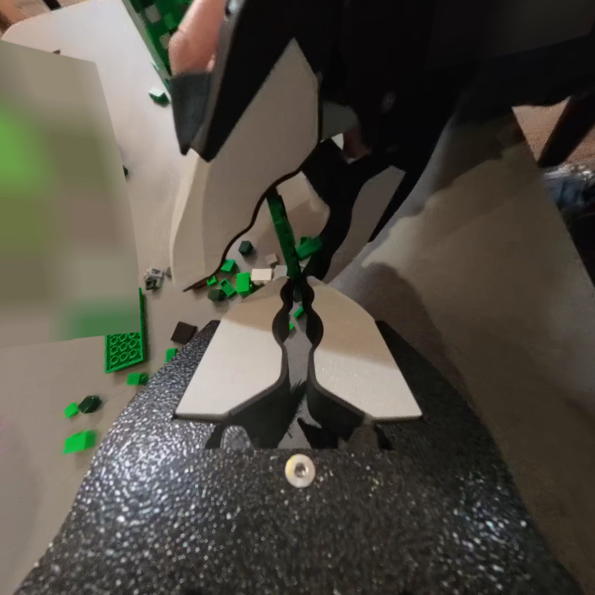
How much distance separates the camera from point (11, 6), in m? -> 2.095
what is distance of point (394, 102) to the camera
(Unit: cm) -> 9.2
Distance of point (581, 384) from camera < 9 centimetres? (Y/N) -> N
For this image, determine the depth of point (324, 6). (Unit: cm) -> 6.6
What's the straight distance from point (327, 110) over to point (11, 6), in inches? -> 154.4
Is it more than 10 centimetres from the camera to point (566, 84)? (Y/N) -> Y
